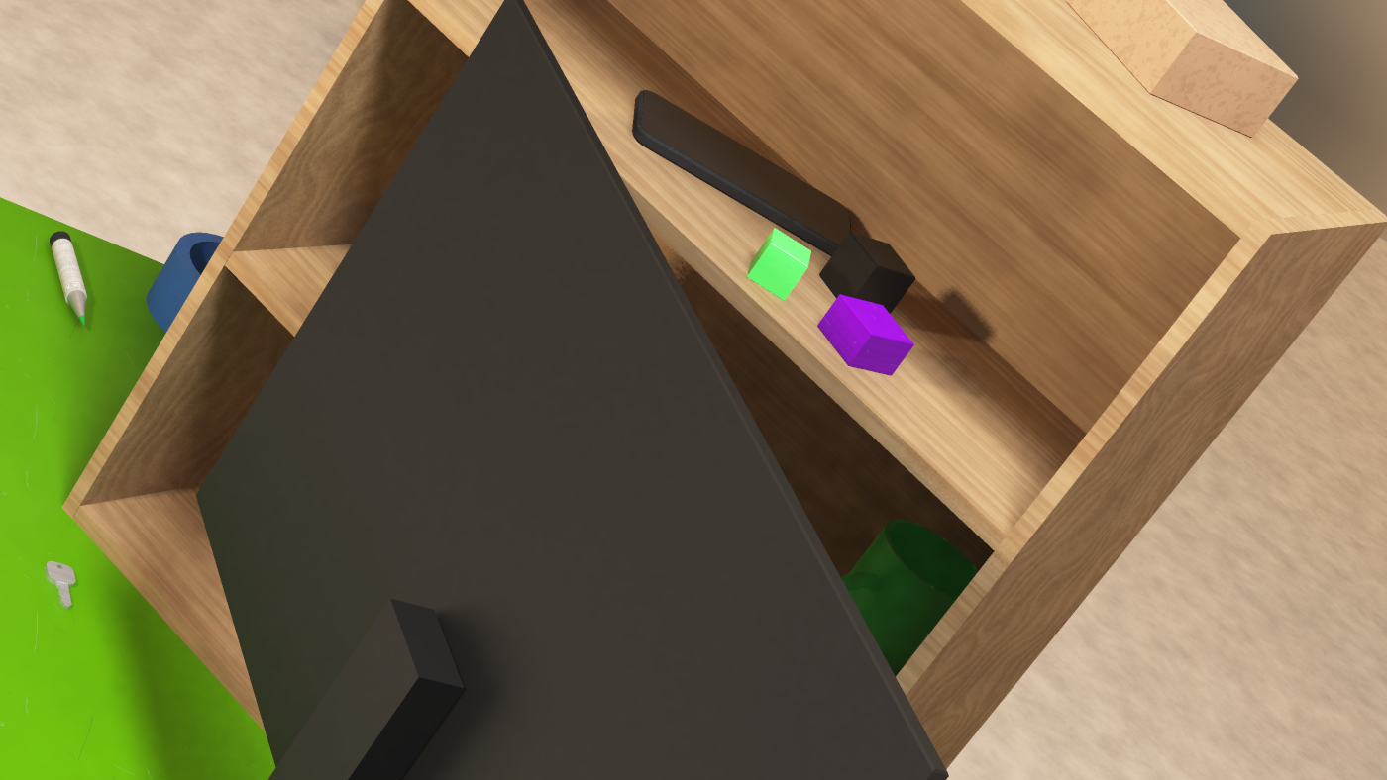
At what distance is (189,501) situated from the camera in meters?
1.78

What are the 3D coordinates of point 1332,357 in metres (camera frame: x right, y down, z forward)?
(1.433, -0.072, 6.111)

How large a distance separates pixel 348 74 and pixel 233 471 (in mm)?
243

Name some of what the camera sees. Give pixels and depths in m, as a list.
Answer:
- key (61, 580): 1.644 m
- phone (739, 172): 1.566 m

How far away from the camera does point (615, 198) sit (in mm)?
1275

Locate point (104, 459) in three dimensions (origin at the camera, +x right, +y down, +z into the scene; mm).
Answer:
(-366, 43, 1689)

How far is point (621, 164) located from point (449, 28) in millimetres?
131

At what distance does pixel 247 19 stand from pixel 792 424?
8.819 ft

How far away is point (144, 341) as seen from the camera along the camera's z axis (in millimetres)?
1930

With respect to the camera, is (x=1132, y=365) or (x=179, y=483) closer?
(x=1132, y=365)

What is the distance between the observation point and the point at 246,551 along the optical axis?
1481 millimetres

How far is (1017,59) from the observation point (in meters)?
1.57

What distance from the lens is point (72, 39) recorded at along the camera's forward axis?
3782 millimetres

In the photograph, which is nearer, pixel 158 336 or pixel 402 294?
pixel 402 294

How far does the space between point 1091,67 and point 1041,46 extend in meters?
0.03

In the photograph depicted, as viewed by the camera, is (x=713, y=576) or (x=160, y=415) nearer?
(x=713, y=576)

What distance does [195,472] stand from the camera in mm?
1784

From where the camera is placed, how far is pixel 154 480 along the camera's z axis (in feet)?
5.74
